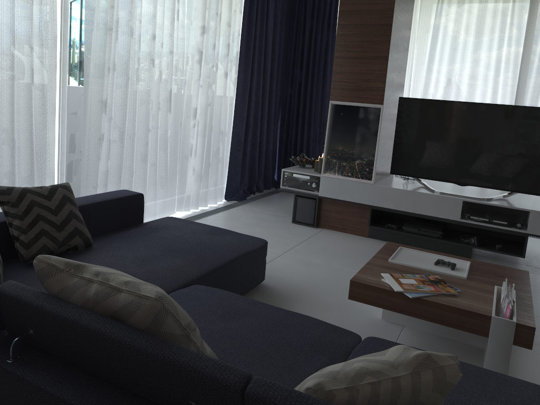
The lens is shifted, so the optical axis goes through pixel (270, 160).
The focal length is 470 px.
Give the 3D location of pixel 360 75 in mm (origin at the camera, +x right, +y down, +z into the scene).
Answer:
(806, -764, 4151)

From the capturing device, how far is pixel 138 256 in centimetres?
236

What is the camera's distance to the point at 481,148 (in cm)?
389

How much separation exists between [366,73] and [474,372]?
2.93 meters

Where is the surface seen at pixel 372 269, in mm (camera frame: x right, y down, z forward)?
(537, 573, 2451)

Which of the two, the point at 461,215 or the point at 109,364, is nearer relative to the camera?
the point at 109,364

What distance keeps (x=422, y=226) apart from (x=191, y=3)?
2.84 m

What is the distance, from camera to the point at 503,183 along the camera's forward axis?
3835 mm

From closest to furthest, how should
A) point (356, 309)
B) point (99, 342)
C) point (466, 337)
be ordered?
point (99, 342) → point (466, 337) → point (356, 309)

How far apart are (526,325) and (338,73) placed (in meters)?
2.77

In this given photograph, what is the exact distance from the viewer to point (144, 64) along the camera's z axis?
379 centimetres

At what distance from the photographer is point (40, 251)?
2.19m

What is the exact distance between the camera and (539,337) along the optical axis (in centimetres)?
259

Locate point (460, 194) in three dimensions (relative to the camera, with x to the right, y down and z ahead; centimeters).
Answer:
(164, 29, 400)

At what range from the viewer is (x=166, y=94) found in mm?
4042

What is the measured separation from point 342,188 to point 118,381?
10.8 ft

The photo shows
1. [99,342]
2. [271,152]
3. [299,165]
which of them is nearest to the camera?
[99,342]

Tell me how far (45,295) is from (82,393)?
0.29 metres

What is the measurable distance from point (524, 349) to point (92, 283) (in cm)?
226

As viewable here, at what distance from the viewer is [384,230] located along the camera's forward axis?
13.7 ft

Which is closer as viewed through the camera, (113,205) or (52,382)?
(52,382)

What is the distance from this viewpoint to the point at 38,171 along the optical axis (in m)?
3.12
